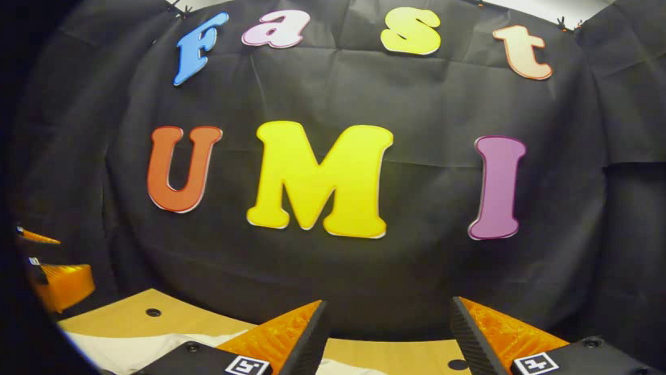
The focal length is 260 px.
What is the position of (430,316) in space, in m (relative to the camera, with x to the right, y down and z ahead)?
(0.254, 0.418, 0.606)

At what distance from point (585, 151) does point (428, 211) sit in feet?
1.991

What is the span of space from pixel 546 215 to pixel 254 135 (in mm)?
887

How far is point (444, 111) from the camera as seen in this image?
631mm

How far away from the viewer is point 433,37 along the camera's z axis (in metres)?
0.658

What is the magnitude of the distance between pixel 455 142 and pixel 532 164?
10.13 inches

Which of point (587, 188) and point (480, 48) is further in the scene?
point (480, 48)

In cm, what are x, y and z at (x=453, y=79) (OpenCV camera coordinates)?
(33.9, -36.9, 64.0)

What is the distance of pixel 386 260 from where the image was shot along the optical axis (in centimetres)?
61.8

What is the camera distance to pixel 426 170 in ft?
2.036

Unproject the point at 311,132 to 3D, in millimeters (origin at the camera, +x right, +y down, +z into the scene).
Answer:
(-60, -163, 668)

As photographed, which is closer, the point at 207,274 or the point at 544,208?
the point at 544,208

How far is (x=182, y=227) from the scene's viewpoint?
2.277ft

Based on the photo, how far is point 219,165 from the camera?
0.687 meters

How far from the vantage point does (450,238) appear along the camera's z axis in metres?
0.601

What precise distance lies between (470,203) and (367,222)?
27.6 cm

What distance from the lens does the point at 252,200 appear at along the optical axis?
0.676m

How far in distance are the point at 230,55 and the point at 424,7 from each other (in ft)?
2.290

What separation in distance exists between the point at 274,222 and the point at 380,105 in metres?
0.449

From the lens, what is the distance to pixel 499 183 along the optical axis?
58.9 cm
